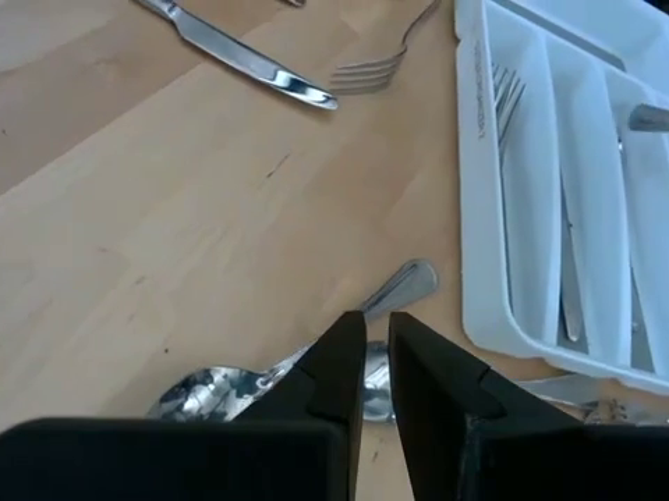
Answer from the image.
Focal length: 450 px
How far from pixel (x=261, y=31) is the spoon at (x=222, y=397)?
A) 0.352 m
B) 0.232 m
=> B)
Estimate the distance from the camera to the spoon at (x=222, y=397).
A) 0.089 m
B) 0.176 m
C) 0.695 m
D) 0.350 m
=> B)
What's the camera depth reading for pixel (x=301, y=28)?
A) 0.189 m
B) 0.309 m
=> B)
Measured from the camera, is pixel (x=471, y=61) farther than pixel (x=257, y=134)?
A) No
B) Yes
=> B)
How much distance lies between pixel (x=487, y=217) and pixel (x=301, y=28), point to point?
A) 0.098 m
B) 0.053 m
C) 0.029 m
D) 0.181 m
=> D)
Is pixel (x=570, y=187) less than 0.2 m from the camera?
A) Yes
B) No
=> B)
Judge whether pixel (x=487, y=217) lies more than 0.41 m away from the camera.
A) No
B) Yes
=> A)
